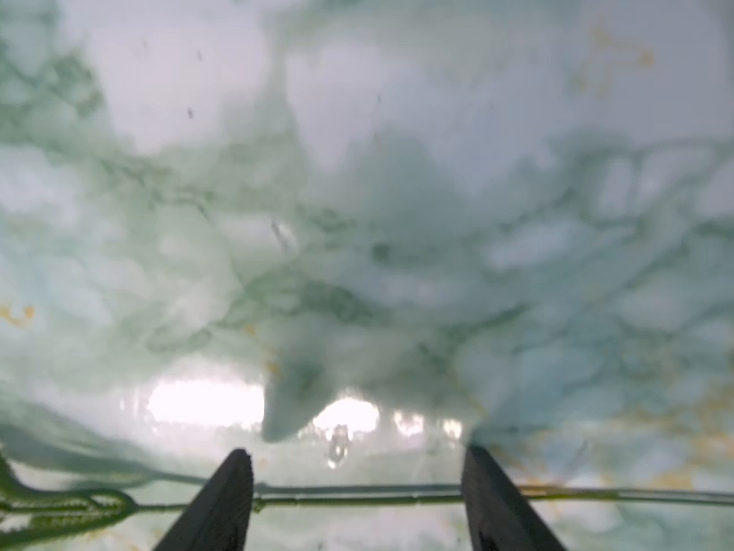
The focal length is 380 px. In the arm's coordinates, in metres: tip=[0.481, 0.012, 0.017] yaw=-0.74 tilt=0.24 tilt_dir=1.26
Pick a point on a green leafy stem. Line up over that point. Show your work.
Green leafy stem: at (21, 503)
Going straight down, the gripper lands at: (351, 458)
Gap right in the picture ≈ -0.102 m
Gap up in the picture ≈ -0.027 m
Picture right, in the arm's axes = (cos(yaw), sin(yaw)) = (cos(-0.74), sin(-0.74)) = (0.738, -0.674)
Picture up, in the arm's axes = (-sin(yaw), cos(yaw)) = (0.674, 0.738)
Move = gap right × picture right + gap up × picture up = -0.102 × (0.738, -0.674) + (-0.027) × (0.674, 0.738) = (-0.093, 0.049) m
Target = tip + move = (0.481, 0.012) + (-0.093, 0.049) = (0.388, 0.061) m
Distance to move = √((-0.093)² + 0.049²) = 0.105 m
Lined up already (within 0.02 m)? 0.105 ≥ 0.02, so no
